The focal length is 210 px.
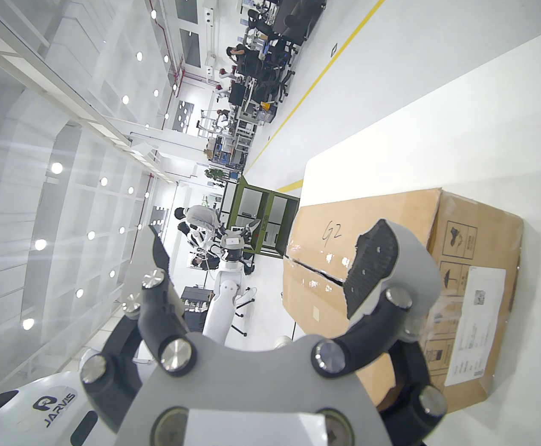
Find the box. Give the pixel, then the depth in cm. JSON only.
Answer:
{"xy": [337, 219], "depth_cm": 33.5}

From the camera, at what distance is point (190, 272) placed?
18.518ft

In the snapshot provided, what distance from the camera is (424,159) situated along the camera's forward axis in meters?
0.375

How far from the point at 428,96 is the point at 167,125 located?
23.568 ft

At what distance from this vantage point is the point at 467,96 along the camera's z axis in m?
0.307

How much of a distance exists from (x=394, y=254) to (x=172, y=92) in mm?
7729

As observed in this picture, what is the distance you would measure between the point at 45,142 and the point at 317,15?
4887 mm

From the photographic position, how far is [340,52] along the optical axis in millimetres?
2267

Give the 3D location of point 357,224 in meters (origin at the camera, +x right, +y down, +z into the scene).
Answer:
(0.122, 0.003, 0.286)

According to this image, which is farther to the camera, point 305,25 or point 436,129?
point 305,25

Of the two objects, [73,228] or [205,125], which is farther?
[205,125]

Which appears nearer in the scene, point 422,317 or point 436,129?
point 422,317

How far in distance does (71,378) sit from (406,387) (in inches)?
23.75

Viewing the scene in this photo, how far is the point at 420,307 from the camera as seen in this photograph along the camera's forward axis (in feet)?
0.247

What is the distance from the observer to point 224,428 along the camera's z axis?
0.043m

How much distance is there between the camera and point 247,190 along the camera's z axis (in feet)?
7.106

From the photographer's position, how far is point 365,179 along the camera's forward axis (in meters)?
0.527

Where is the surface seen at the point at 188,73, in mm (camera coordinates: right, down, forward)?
(-2567, -4676, 5923)
